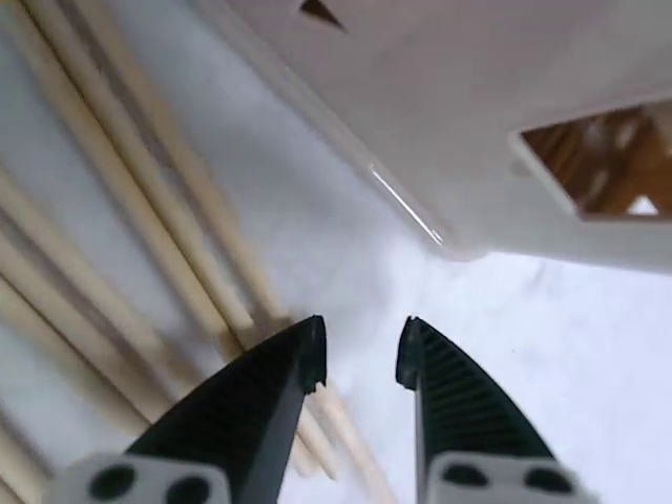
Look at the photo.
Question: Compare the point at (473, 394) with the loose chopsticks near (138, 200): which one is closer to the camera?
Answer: the point at (473, 394)

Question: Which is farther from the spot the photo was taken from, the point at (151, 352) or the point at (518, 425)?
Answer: the point at (151, 352)

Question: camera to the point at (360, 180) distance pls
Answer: ~14.8 cm

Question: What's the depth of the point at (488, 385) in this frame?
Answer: ~10.0 cm

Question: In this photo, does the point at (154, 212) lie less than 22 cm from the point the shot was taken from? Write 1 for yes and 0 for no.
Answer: 1

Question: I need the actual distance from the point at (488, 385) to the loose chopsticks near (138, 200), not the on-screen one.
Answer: ~9.5 cm

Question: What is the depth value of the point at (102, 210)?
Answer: ~12.0 cm

